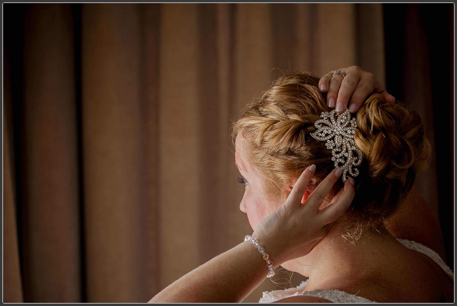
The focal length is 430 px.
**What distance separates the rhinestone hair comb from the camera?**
about 58.8 centimeters

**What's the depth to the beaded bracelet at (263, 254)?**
about 54.1 centimeters

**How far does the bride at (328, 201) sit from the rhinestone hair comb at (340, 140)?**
about 9.3 centimeters

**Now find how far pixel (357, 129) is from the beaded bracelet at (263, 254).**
about 21.6 centimeters

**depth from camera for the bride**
about 61.8 centimeters

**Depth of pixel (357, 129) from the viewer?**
about 59.0 centimeters

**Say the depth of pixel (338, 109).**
about 59.6 centimeters

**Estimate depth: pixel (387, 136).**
about 58.5 centimeters

